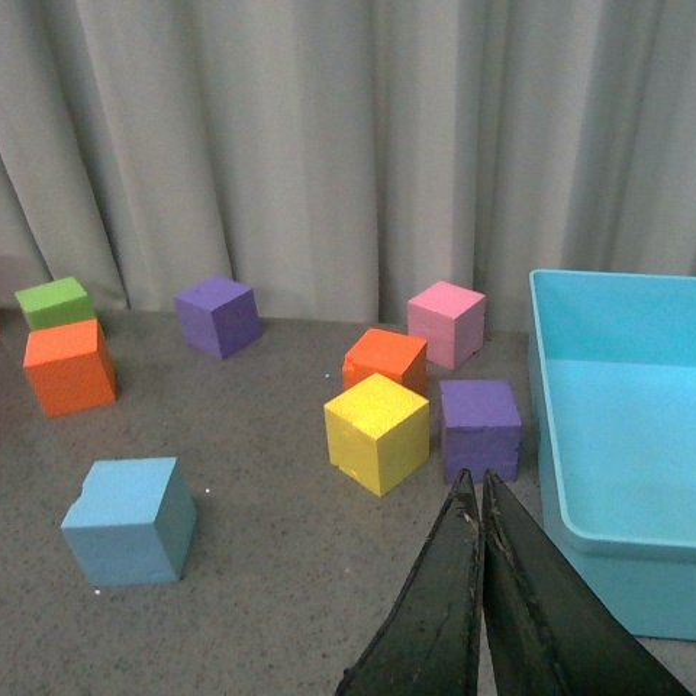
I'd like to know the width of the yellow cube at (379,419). Best guess: 3.6 inches.
